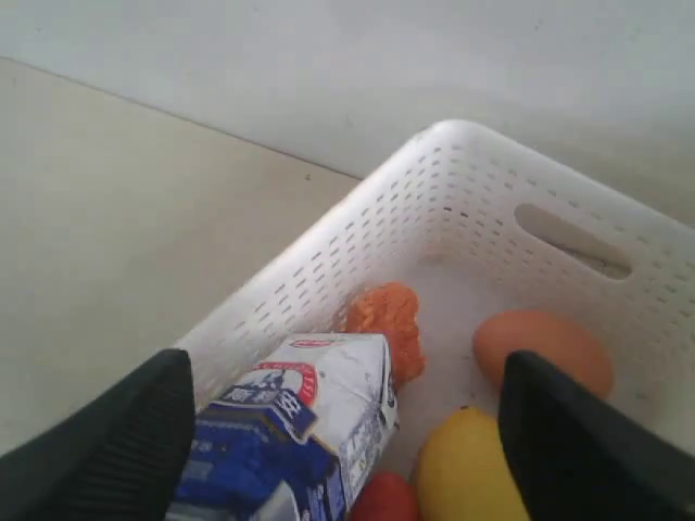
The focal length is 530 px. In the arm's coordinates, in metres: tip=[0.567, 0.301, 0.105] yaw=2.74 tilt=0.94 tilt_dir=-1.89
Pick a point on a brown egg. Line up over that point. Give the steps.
Brown egg: pixel (551, 335)
Where the gripper would land: (366, 453)
Error right in the picture ≈ 0.079 m
Error up in the picture ≈ 0.055 m
Picture right, in the arm's axes = (cos(yaw), sin(yaw)) = (cos(2.74), sin(2.74)) = (-0.920, 0.391)
Picture up, in the arm's axes = (-sin(yaw), cos(yaw)) = (-0.391, -0.920)
Move = error right * picture right + error up * picture up = 0.079 * (-0.920, 0.391) + 0.055 * (-0.391, -0.920) = (-0.094, -0.020) m
Goal = tip + move = (0.567, 0.301) + (-0.094, -0.020) = (0.473, 0.281) m
Length of the move = sqrt((-0.094)^2 + (-0.020)^2) = 0.096 m
Lined up already (within 0.02 m)? 0.096 >= 0.02, so no
